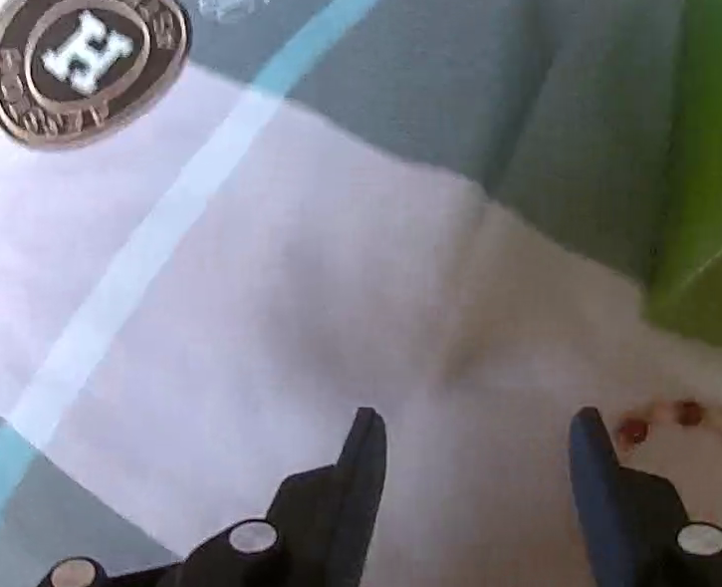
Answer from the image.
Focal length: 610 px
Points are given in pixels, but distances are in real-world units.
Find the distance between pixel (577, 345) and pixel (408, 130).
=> 3.4 inches
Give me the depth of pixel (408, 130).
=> 7.6 inches
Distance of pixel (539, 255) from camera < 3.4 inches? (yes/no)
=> no
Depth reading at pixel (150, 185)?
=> 7.3 inches
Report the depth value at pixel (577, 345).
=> 6.5 inches
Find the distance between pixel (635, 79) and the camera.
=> 8.1 inches
